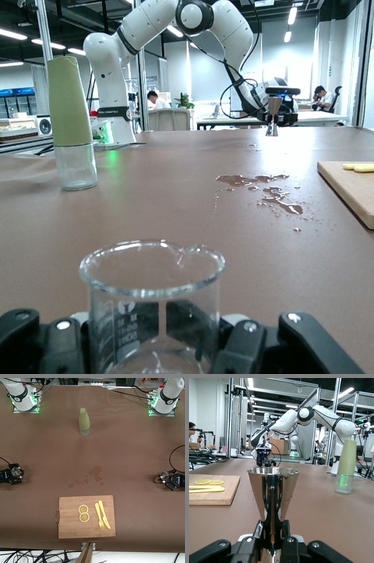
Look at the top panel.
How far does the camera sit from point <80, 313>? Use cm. Depth: 12.1 centimeters.
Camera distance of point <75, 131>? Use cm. Somewhere near 54.3 centimeters.
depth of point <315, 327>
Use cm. Depth: 9.8 centimeters.
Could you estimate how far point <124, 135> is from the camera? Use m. Approximately 1.140 meters.
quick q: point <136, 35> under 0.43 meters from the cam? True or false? False.
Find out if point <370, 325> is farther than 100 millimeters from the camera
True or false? True.
